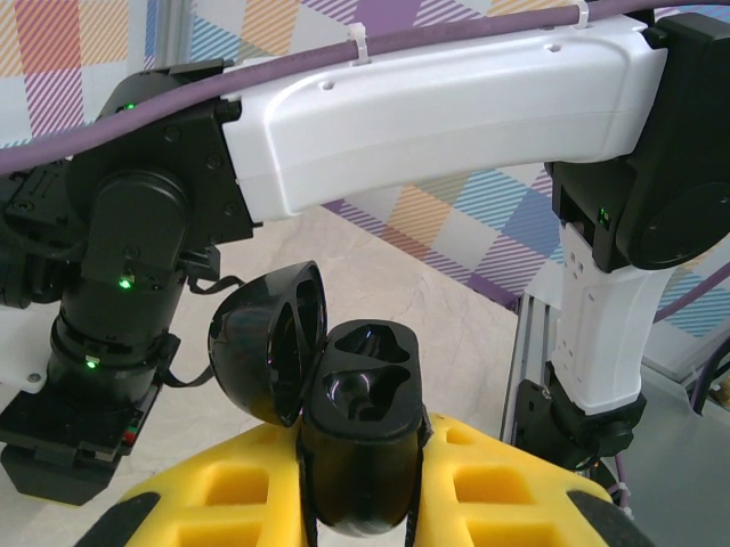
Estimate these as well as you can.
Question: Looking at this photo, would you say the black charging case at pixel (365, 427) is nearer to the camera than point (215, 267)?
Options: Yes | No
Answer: Yes

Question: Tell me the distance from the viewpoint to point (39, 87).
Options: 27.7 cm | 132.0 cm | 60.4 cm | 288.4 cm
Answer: 60.4 cm

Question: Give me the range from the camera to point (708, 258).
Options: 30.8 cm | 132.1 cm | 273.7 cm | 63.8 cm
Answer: 63.8 cm

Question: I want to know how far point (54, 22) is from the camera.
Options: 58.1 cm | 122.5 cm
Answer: 58.1 cm

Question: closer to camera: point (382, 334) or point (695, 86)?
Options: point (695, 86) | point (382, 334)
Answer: point (382, 334)

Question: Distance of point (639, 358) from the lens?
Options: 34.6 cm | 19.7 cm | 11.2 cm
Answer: 34.6 cm

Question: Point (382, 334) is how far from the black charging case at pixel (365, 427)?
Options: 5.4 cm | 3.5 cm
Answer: 3.5 cm

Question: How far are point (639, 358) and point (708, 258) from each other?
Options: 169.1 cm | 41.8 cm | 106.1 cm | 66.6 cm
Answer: 41.8 cm

